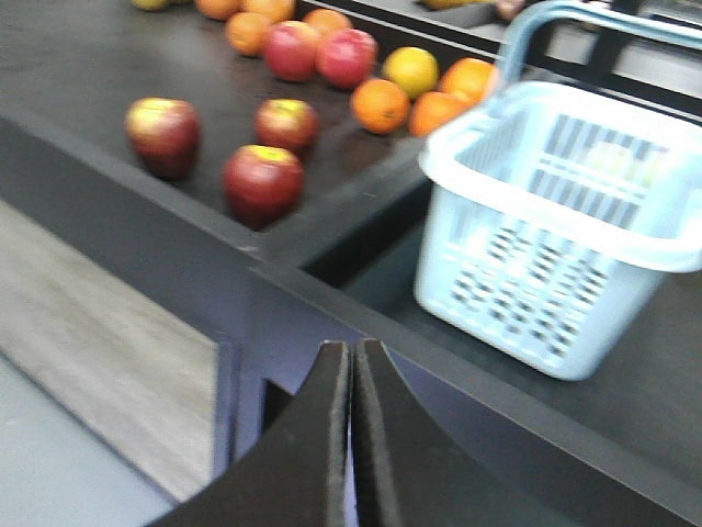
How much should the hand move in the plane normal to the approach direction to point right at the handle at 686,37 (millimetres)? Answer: right: 242 millimetres; up: 71 millimetres
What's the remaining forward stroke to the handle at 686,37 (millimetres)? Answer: 310 millimetres
